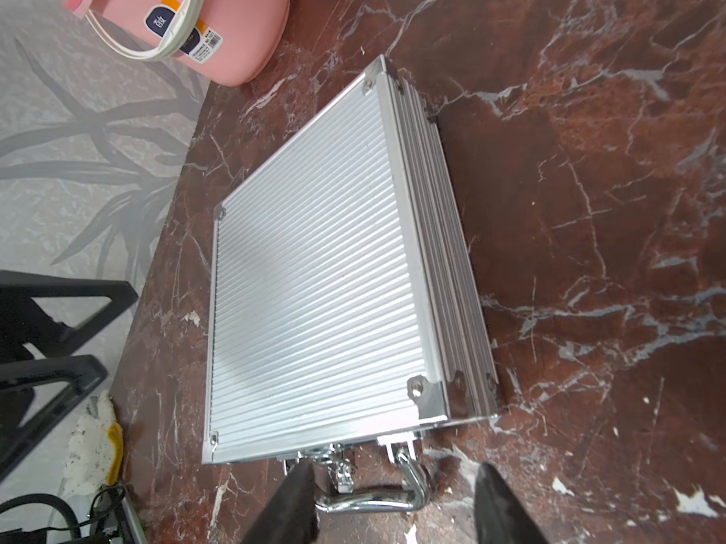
(1) Tell me the distance from the camera to the point at x=656, y=106. [centimeters] Number only.
Solution: 16.8
(2) Determine whether the point at x=224, y=348 or the point at x=655, y=92 is closer to the camera.
Solution: point at x=655, y=92
(3) Depth estimate for the point at x=682, y=64, please. [centimeters] Number only.
Solution: 16.4
(4) How far is the point at x=558, y=77 from me, looking through this camera in centimeters? Number only.
Solution: 20.6
(5) Given the point at x=442, y=508 and the point at x=723, y=440, return the one farther from the camera.
Solution: point at x=442, y=508
(6) Distance from the point at x=558, y=77 to the point at x=442, y=508 in centimeters? Number only.
Solution: 24.8
